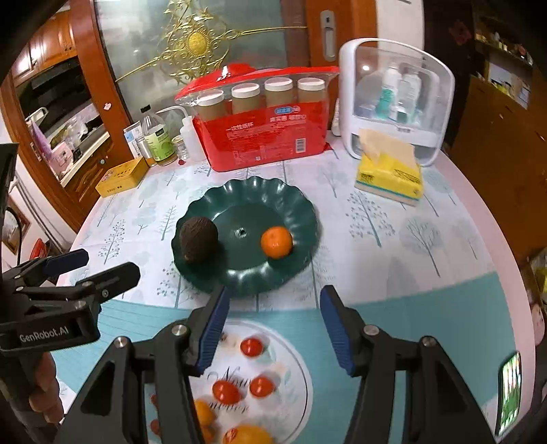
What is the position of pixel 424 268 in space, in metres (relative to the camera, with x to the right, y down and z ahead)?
(0.239, 0.053, 0.267)

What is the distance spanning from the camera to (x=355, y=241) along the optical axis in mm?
316

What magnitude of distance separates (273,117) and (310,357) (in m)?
0.411

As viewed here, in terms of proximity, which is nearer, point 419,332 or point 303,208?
point 419,332

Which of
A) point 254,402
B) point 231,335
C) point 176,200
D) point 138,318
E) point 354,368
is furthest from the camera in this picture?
point 176,200

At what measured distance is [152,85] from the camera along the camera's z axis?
43.9 centimetres

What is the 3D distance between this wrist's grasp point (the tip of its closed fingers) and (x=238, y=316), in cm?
16.3

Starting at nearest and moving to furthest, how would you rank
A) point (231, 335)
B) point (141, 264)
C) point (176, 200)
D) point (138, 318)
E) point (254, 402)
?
point (254, 402)
point (231, 335)
point (138, 318)
point (141, 264)
point (176, 200)

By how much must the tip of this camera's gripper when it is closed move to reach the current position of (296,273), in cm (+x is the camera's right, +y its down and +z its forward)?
(3.1, 1.9, 16.6)

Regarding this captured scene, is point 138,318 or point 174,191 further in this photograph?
point 174,191

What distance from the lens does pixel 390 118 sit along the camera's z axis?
352mm

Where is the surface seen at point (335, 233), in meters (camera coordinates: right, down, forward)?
(0.100, -0.003, 0.330)

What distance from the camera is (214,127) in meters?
0.359

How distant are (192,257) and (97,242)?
34.1cm

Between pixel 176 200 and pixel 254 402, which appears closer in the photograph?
pixel 254 402

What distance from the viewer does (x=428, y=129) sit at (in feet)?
1.066

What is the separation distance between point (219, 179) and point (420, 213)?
434 mm

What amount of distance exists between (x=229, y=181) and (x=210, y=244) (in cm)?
15.5

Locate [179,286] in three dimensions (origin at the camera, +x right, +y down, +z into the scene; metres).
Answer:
(-0.151, 0.082, 0.302)

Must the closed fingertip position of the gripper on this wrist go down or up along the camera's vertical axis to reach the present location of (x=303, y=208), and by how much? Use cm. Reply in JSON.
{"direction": "up", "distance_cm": 8.0}

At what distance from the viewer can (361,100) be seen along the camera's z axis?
376mm

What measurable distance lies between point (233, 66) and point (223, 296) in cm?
41.2

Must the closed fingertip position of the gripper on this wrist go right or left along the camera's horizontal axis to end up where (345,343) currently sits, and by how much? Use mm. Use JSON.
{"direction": "right", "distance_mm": 28}

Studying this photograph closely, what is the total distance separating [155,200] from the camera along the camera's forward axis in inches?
17.54

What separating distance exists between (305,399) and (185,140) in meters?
0.594

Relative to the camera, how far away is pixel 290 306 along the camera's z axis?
0.267 meters

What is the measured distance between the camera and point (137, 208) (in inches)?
17.37
